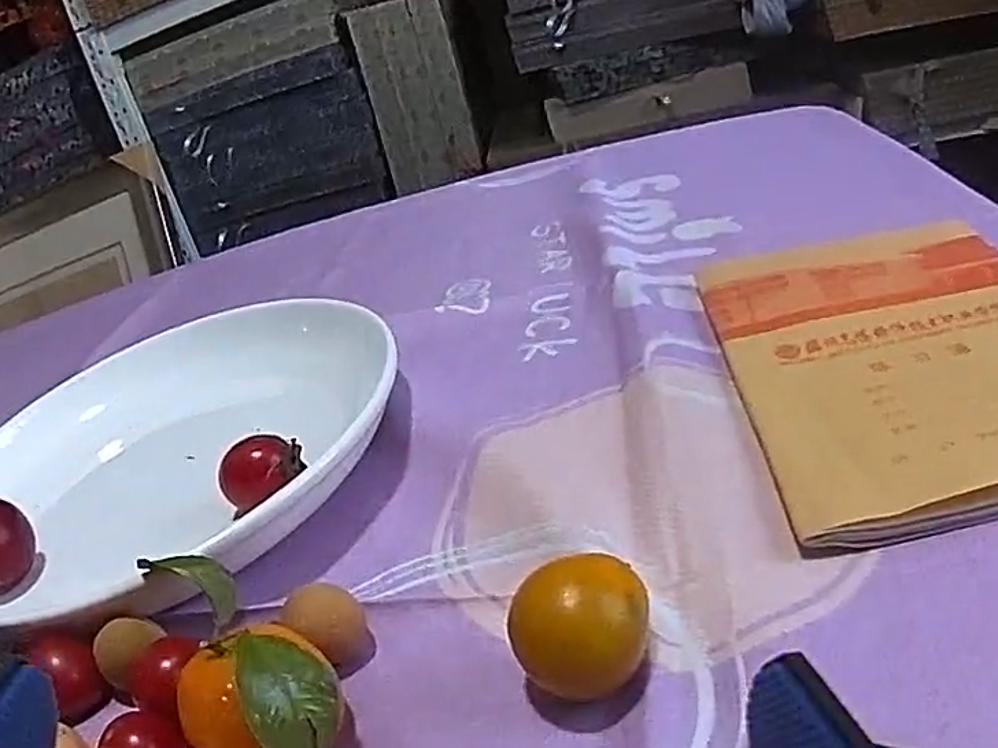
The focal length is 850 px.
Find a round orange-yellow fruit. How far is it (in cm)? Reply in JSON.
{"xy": [576, 625], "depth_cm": 20.2}
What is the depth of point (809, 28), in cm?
108.9
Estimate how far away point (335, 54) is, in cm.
131.9
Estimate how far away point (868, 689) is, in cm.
18.3
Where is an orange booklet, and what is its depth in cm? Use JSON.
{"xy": [919, 389], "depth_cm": 26.2}
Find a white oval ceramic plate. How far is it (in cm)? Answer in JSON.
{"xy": [111, 463], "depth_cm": 43.0}
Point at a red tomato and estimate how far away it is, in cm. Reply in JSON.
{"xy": [156, 667], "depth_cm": 24.3}
